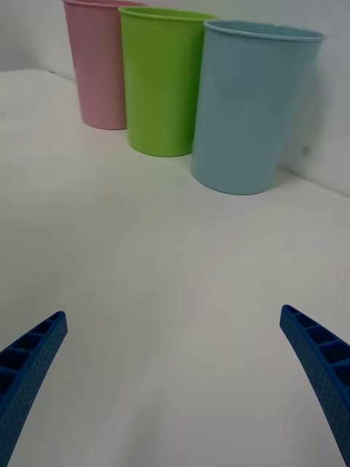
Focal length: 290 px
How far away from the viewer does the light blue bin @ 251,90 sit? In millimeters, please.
~373 mm.
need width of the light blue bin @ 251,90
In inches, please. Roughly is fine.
~6 in.
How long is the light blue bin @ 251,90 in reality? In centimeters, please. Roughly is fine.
~26 cm.
